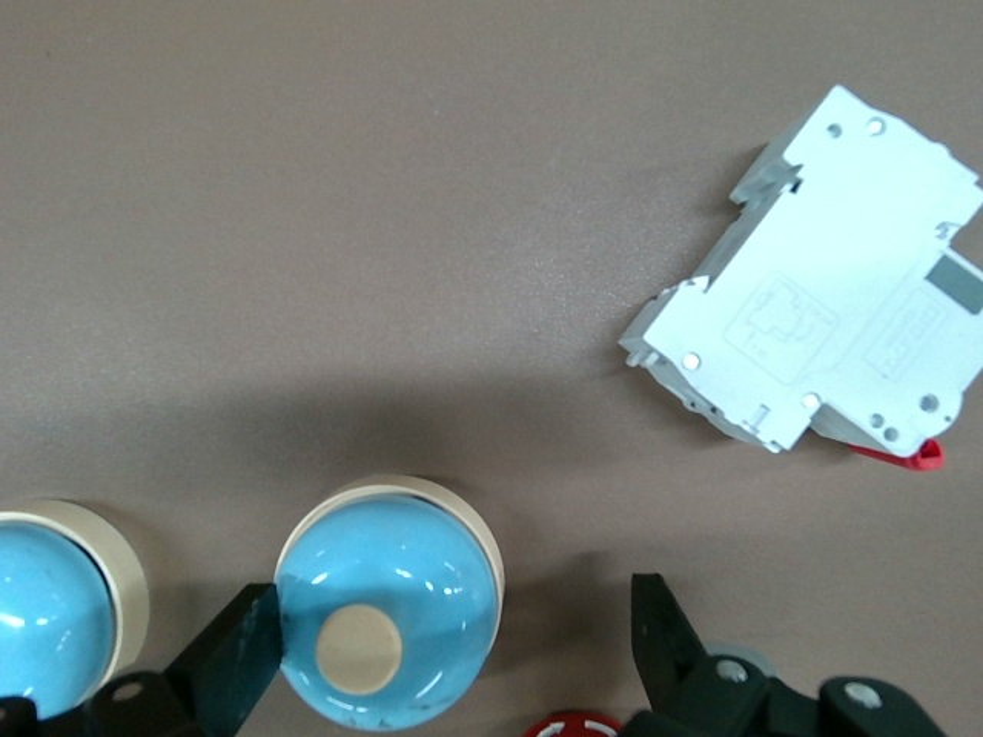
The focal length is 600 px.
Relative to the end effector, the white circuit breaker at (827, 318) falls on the right.
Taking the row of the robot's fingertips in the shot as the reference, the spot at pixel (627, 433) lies above it.
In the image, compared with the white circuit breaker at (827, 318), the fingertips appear lower.
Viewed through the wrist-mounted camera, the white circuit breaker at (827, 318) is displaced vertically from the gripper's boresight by 75 millimeters up.
